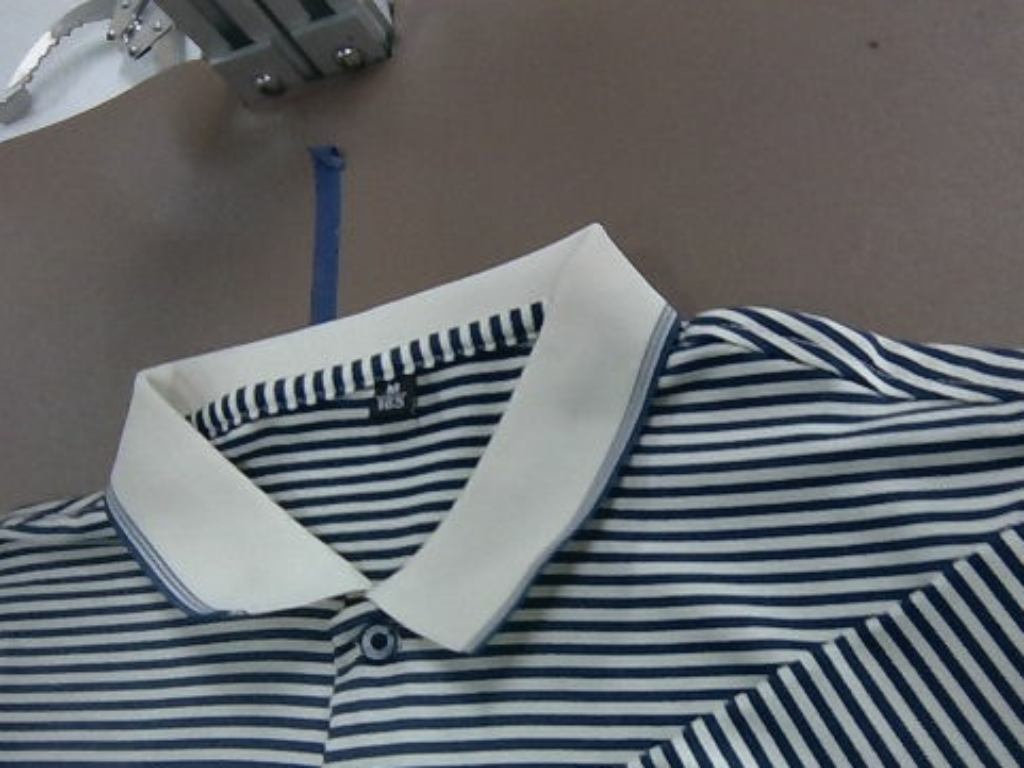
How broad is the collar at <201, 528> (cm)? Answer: roughly 16.1 cm
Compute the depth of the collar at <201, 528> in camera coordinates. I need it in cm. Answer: About 30.1 cm.
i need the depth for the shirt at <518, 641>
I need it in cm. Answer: About 26.9 cm from the camera.
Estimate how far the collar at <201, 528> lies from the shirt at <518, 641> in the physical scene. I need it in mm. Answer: Close to 109 mm.
